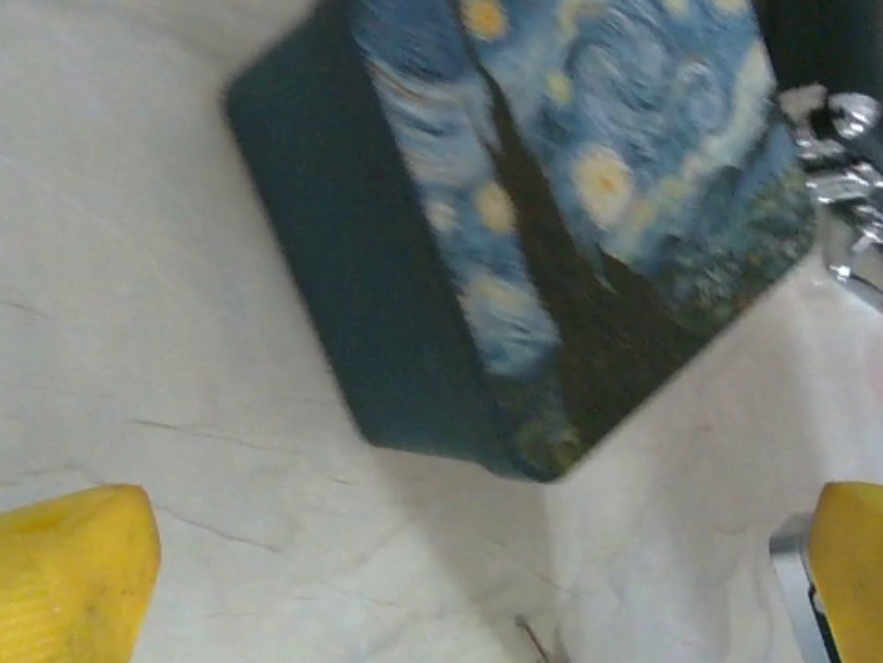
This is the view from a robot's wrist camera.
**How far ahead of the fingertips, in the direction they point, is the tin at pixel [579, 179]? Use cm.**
10.9cm

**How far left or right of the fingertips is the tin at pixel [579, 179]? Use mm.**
26mm right

